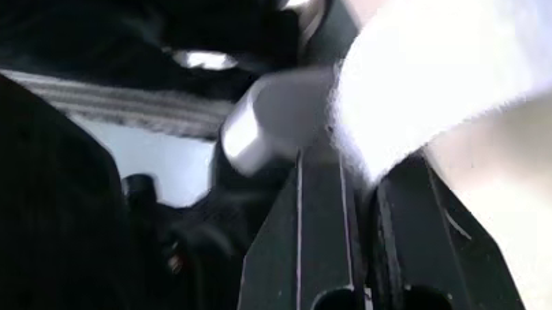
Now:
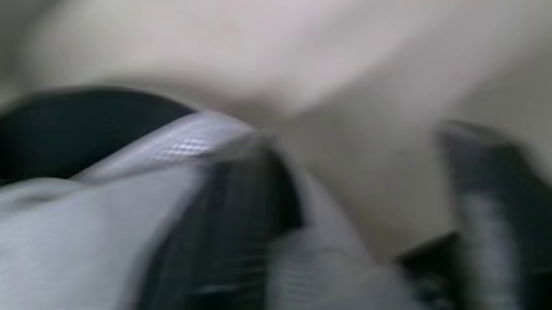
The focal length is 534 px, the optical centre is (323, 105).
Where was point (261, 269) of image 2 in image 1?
on the gripper
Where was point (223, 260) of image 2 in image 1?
on the gripper
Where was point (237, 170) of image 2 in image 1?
on the gripper
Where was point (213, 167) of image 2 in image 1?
on the gripper
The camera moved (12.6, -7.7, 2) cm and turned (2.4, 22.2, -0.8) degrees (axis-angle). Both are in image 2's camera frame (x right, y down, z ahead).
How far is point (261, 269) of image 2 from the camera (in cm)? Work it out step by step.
Match in image 1: it moves with the camera, so can't triangulate
Depth ≈ 7.1 cm
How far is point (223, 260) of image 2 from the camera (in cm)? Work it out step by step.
Match in image 1: it moves with the camera, so can't triangulate
Depth ≈ 6.8 cm
